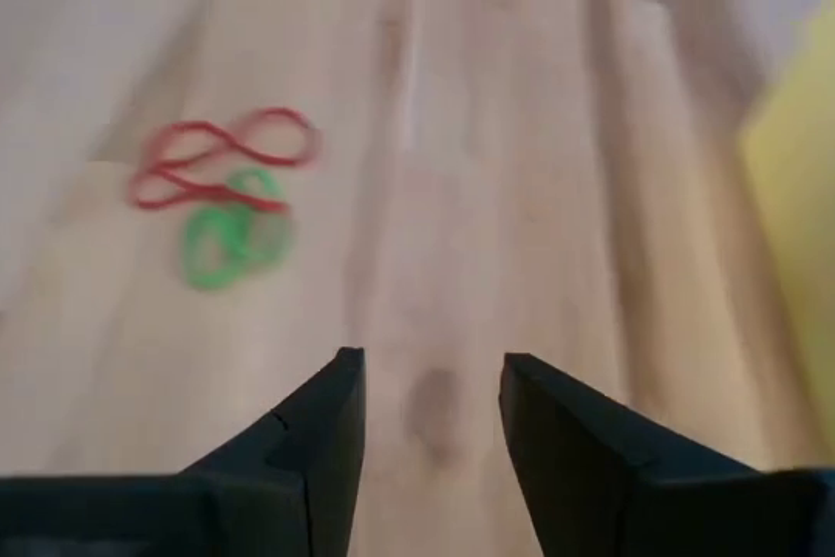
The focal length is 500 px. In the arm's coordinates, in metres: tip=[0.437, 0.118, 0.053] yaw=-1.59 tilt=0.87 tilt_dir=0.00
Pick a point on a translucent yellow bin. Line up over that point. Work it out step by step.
Translucent yellow bin: pixel (809, 138)
Where the gripper would land: (428, 428)
Gap right in the image: about 0.135 m
Gap up in the image: about 0.092 m
Image right, in the arm's axes = (cos(yaw), sin(yaw)) = (cos(-1.59), sin(-1.59)) = (-0.019, -1.000)
Image up, in the arm's axes = (-sin(yaw), cos(yaw)) = (1.000, -0.019)
Move = gap right * image right + gap up * image up = 0.135 * (-0.019, -1.000) + 0.092 * (1.000, -0.019) = (0.089, -0.137) m
Target = tip + move = (0.437, 0.118) + (0.089, -0.137) = (0.526, -0.019) m
Length of the move = sqrt(0.089^2 + (-0.137)^2) = 0.163 m
Lined up before the move (within 0.02 m)? 0.163 >= 0.02, so no
